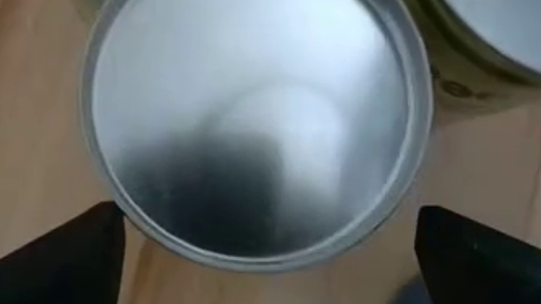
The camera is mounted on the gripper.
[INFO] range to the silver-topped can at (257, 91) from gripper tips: 3 centimetres
